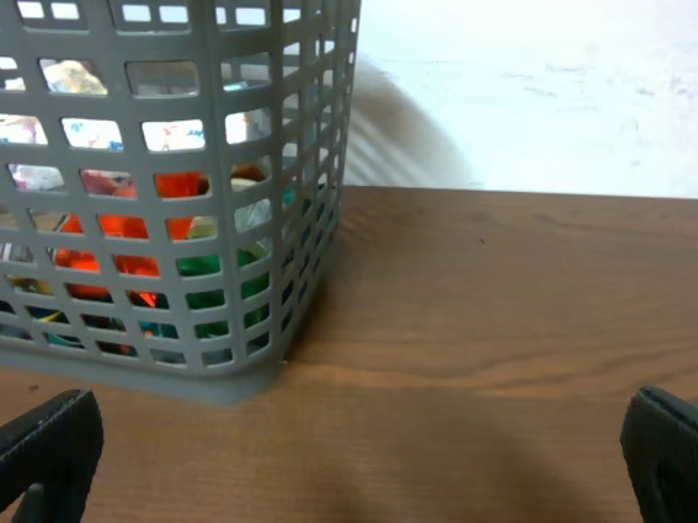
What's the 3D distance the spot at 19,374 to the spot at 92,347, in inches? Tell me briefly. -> A string stretched from the spot at 19,374 to the spot at 92,347 would measure 3.7 in.
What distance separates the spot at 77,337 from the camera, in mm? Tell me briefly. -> The estimated depth of the spot at 77,337 from the camera is 293 mm.
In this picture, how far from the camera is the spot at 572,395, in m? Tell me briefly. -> Measured from the camera, the spot at 572,395 is 0.318 m away.
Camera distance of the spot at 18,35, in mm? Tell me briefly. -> From where the picture was taken, the spot at 18,35 is about 175 mm away.
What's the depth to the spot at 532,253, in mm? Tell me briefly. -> The estimated depth of the spot at 532,253 from the camera is 478 mm.
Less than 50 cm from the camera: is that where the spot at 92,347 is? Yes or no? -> yes
